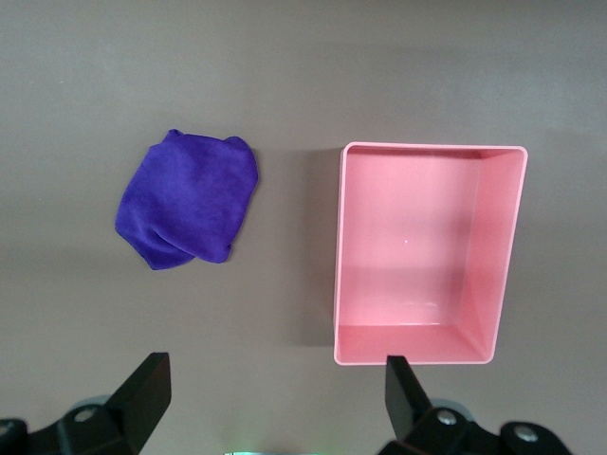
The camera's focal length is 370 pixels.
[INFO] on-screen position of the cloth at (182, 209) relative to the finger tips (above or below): above
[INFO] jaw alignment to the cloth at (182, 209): 173 millimetres left, 44 millimetres up
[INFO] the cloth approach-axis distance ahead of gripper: 403 millimetres
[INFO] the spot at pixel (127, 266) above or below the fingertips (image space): above
